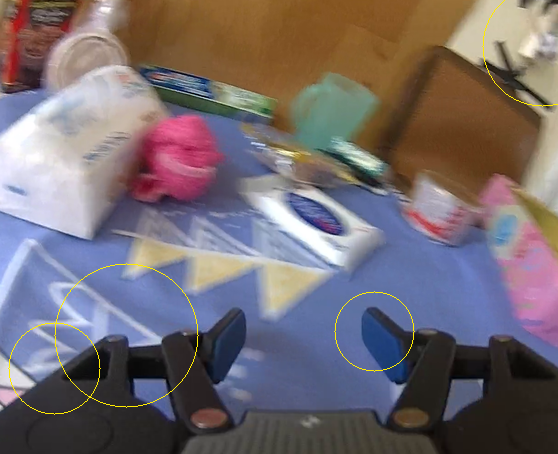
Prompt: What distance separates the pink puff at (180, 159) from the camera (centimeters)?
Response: 22.5 cm

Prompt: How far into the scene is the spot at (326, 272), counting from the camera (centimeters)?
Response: 24.4 cm

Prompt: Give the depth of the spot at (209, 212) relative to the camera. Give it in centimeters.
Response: 25.4 cm

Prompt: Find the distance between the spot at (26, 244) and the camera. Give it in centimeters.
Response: 15.9 cm

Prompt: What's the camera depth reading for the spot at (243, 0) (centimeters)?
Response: 42.2 cm

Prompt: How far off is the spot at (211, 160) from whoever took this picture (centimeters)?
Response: 23.6 cm

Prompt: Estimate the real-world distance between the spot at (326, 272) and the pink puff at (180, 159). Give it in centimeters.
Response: 13.0 cm

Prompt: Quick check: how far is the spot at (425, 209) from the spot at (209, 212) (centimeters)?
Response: 24.0 cm

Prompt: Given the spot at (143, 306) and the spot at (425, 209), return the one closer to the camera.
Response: the spot at (143, 306)

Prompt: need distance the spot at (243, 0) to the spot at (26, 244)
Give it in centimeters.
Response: 44.0 cm

